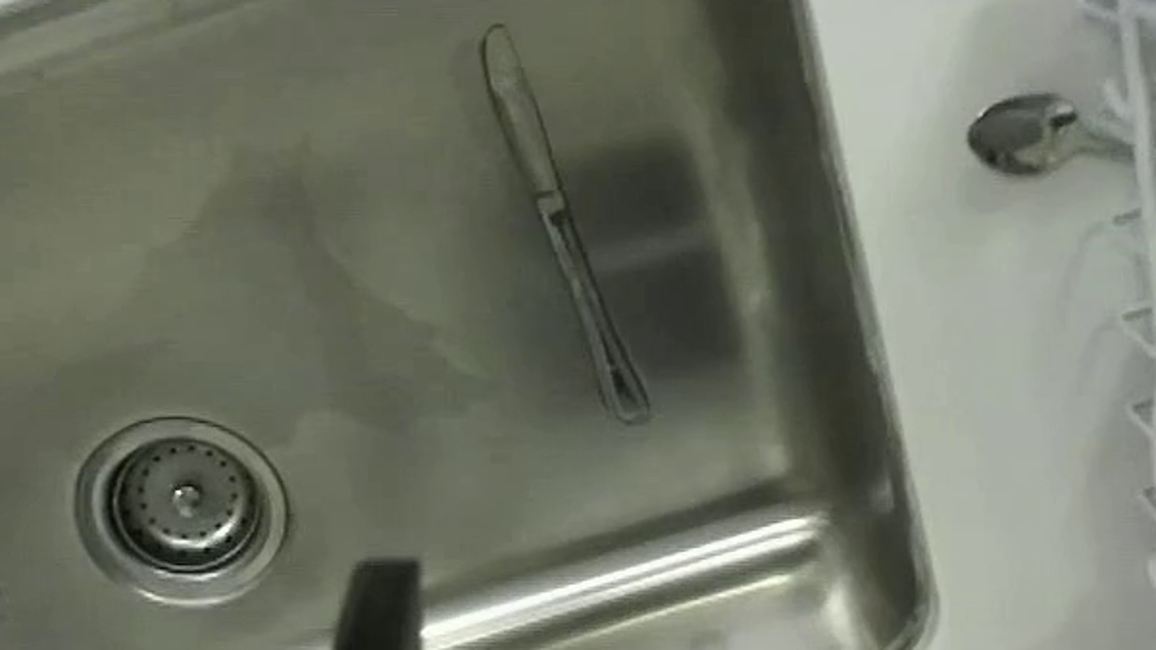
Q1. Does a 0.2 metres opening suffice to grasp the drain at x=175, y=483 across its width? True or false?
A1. True.

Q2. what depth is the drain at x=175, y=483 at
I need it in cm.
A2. 77.9 centimetres.

